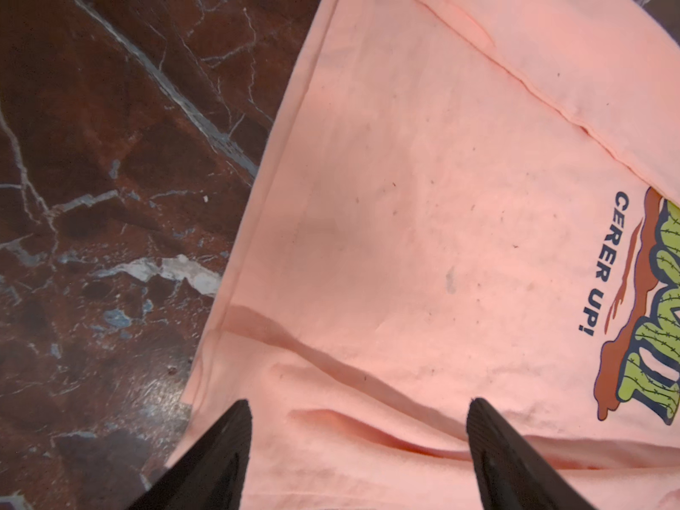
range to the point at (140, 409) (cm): 14.3
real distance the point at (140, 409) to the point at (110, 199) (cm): 9.4
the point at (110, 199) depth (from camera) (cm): 14.0
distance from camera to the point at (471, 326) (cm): 17.6
